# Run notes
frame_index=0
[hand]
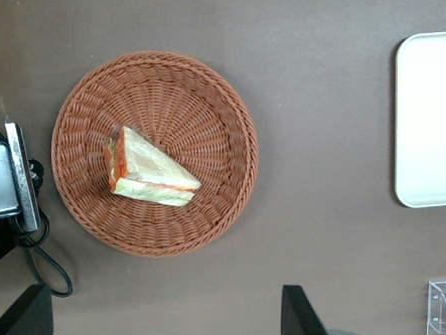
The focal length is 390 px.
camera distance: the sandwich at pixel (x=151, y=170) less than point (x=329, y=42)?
yes
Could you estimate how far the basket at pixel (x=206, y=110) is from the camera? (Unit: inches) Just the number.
22.8
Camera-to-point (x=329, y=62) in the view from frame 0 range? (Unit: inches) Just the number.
23.4
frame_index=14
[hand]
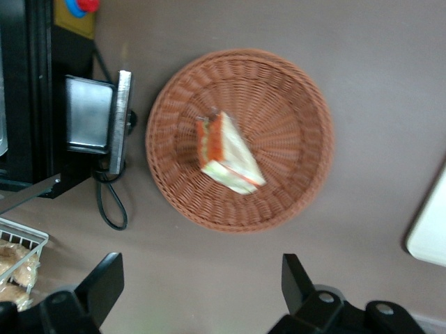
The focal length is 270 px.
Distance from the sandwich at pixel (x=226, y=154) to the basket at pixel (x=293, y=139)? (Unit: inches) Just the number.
6.3
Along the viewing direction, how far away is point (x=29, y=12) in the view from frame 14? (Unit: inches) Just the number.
12.0
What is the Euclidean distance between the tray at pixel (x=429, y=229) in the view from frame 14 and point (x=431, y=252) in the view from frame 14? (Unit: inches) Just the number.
1.9
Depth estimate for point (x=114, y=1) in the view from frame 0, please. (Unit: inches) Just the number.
22.0
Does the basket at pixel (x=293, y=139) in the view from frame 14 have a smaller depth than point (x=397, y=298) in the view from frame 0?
yes
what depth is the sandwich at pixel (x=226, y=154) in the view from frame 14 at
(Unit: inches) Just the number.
13.9
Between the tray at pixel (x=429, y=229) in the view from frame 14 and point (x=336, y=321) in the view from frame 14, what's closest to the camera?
point (x=336, y=321) in the view from frame 14
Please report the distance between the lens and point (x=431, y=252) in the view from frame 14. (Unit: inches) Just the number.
20.6
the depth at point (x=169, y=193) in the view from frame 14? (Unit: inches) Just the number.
17.5
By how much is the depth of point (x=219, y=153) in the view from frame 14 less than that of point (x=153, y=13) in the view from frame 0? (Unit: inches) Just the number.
8.3
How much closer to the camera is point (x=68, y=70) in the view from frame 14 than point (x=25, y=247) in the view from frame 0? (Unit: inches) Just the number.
8.5
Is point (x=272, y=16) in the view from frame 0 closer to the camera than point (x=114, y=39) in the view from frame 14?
no
